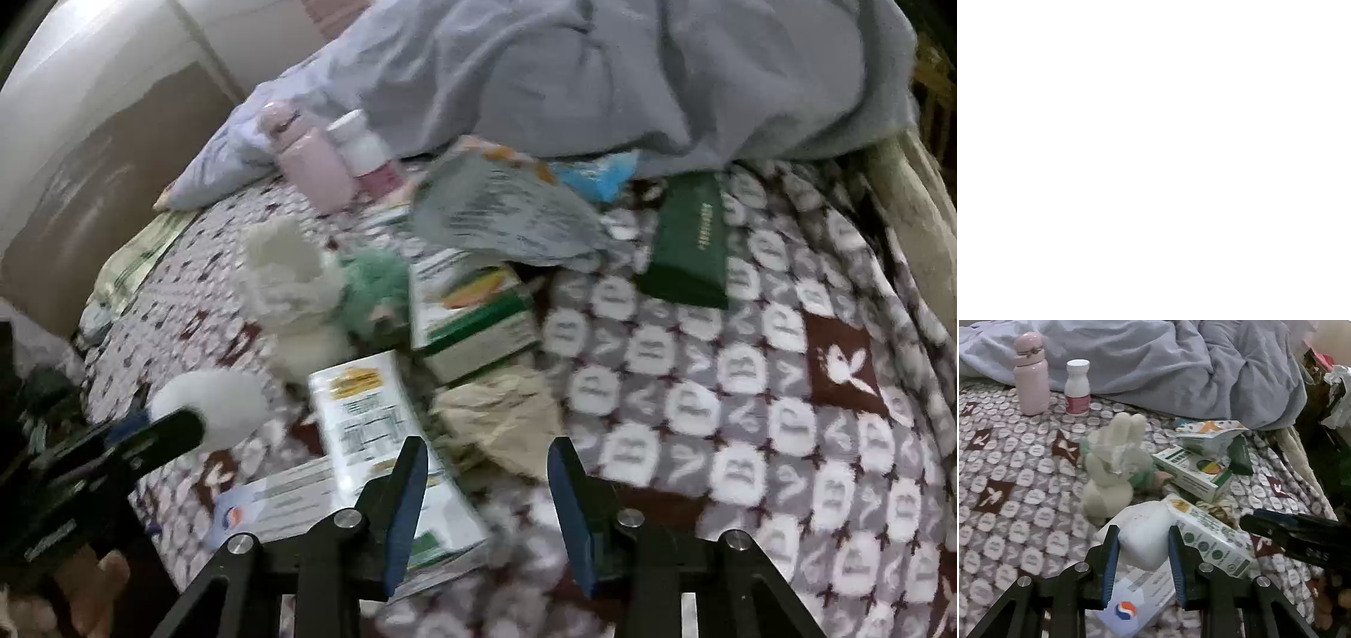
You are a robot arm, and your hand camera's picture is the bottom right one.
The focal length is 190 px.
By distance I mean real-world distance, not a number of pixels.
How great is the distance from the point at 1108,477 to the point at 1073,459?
11.1cm

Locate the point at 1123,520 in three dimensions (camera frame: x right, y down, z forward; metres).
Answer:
(-0.021, 0.027, 0.125)

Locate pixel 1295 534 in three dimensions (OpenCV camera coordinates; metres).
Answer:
(0.117, 0.044, 0.124)

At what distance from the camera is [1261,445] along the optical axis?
1.227ft

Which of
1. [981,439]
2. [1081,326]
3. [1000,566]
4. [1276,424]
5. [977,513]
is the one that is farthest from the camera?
[1276,424]

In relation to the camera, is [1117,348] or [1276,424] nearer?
[1117,348]

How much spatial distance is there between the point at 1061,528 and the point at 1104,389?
290 millimetres

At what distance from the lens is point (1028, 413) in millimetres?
306

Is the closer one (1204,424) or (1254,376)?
(1204,424)

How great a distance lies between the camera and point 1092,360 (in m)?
0.32

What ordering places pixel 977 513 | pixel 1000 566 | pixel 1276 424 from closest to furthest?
1. pixel 1000 566
2. pixel 977 513
3. pixel 1276 424

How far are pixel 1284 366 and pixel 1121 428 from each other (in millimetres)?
393

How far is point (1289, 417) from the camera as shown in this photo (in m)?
0.35

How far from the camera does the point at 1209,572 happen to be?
7.4 centimetres

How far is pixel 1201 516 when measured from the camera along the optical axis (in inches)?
7.91

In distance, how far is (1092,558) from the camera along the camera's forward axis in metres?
0.09

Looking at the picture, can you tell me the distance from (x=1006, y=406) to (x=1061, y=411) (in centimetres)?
14.6

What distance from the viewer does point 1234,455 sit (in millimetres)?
323

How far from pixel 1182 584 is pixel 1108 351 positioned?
38.2 centimetres

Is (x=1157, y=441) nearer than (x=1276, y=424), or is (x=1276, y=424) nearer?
(x=1157, y=441)

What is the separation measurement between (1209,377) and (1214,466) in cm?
19.0

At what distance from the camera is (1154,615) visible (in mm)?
133

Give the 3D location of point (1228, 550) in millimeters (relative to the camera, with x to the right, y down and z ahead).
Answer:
(75, 71, 176)
